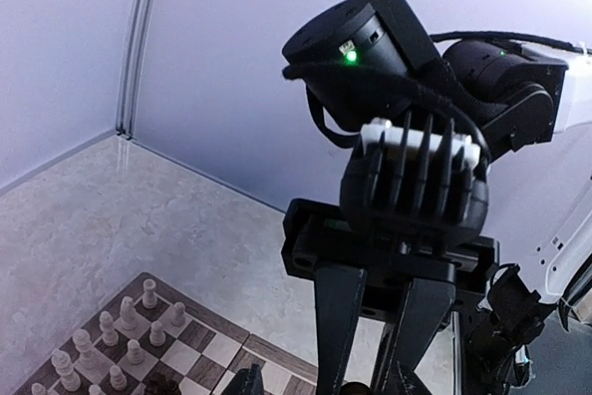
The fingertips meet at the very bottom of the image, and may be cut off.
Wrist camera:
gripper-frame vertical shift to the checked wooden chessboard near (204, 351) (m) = 0.178 down
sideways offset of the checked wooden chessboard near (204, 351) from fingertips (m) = 0.114 to the left
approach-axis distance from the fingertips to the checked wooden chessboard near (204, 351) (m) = 0.160
